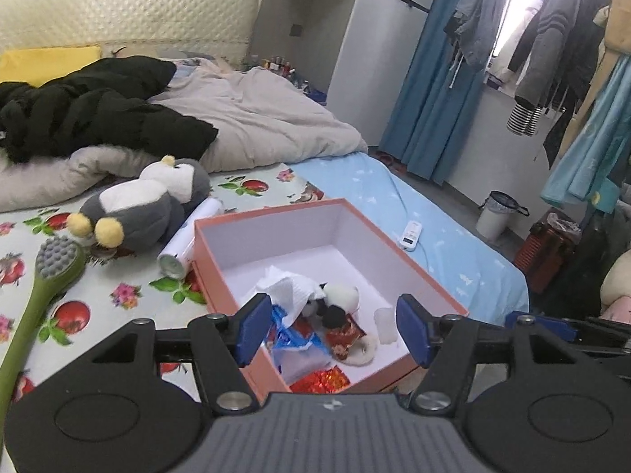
> If a tool sweeps the white tissue near <286, 290> leftward in the camera image, does the white tissue near <286, 290> get closer to the grey penguin plush near <146, 206>?
Yes.
> To approach the black jacket near <87, 115> from the side facing the white can near <186, 239>, do I come in from the left or right, in the camera view?
Right.
> Suppose the image is cut in two down the middle and only the left piece is saved. Is the part of the bin near <497, 215> in the saved piece?
No.
> Suppose the image is a map with north at the bottom. Is the black jacket near <87, 115> north of the white tissue near <286, 290>?
No.
